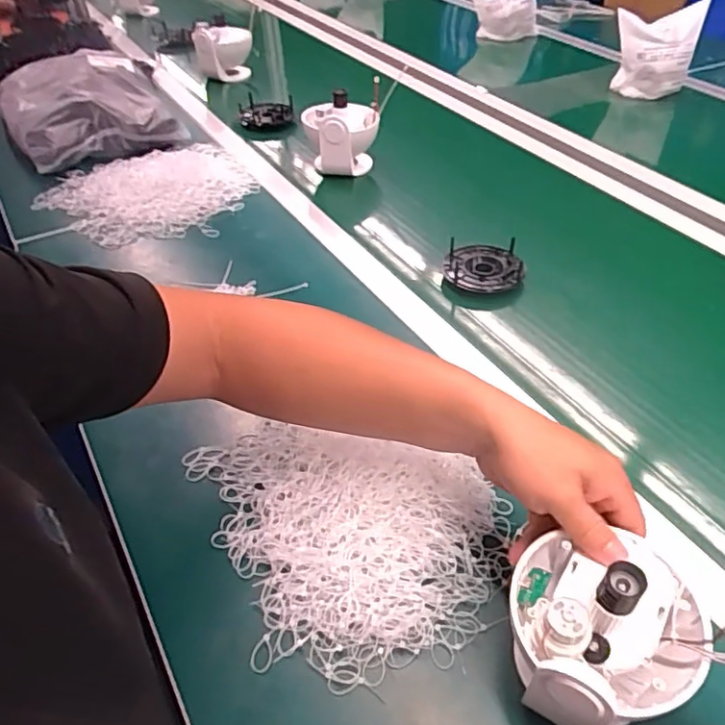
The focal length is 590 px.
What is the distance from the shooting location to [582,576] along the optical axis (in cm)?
36.7

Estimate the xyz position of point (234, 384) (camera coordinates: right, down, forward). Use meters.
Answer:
(-0.094, 0.017, 0.445)

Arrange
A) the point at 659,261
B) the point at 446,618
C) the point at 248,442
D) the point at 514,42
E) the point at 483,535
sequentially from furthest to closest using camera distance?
the point at 514,42 → the point at 659,261 → the point at 248,442 → the point at 483,535 → the point at 446,618

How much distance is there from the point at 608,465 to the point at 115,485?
0.410 m

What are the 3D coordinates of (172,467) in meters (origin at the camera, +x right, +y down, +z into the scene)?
(-0.171, 0.097, 0.541)

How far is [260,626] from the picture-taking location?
420 mm

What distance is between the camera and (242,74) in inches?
51.33

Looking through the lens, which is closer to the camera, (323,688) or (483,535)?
(323,688)

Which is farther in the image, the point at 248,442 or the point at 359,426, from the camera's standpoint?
the point at 248,442

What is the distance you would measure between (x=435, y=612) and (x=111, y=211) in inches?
28.09

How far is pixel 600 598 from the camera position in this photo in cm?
32.5

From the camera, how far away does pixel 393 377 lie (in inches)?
16.26

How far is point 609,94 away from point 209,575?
1.216 metres

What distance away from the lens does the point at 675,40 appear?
113.3 cm

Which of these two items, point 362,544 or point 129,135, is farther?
point 129,135

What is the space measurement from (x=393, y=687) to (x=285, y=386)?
0.222 m

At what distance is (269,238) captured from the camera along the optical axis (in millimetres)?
826

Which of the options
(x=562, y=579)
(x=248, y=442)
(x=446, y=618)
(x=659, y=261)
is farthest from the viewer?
(x=659, y=261)

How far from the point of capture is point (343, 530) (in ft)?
1.455

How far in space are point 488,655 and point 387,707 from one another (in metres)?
0.078

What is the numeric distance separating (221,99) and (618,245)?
0.874 m

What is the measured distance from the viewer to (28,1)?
53.15 inches

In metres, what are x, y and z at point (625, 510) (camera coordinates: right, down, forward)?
(0.175, 0.099, 0.374)
